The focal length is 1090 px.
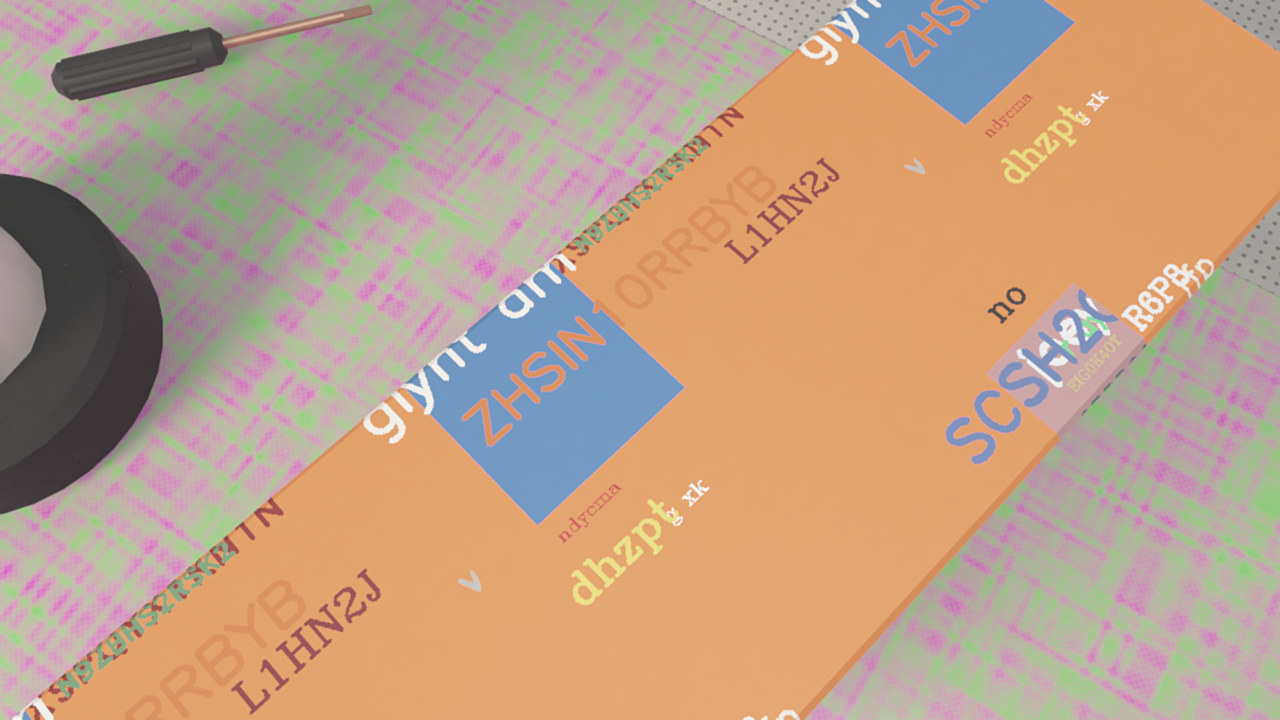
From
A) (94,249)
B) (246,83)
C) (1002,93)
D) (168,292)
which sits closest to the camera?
(1002,93)

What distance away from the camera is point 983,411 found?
125 mm

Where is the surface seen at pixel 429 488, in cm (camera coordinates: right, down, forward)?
(-2.4, 1.4, 12.2)

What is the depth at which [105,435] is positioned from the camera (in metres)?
0.332

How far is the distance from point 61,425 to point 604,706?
258mm

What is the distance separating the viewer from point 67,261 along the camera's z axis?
0.329 meters

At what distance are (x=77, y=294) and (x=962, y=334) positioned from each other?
28.5cm

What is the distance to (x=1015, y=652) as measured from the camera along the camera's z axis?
317mm

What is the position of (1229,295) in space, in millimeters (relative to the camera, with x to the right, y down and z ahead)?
(194, -21, 360)

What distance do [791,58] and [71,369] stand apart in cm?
25.6

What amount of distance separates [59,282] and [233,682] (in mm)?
256

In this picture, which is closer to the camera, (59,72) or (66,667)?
(66,667)

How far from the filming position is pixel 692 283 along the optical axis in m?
0.131

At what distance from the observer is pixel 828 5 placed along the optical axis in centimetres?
132.0

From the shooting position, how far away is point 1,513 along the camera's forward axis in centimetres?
33.1

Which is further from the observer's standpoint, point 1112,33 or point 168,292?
point 168,292

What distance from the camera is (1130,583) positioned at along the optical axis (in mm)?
324
